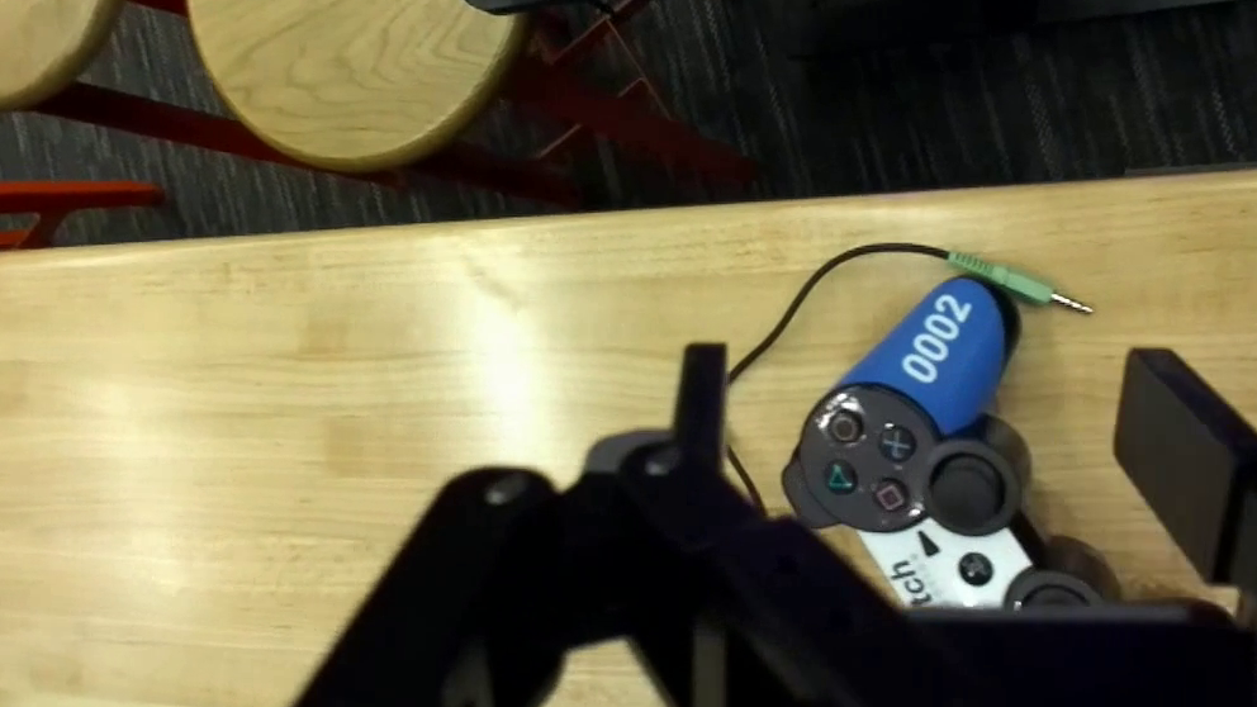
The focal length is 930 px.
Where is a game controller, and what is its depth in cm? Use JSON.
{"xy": [909, 465], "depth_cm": 28.4}
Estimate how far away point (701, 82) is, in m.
1.37
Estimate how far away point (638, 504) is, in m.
0.11
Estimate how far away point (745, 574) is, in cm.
9.1
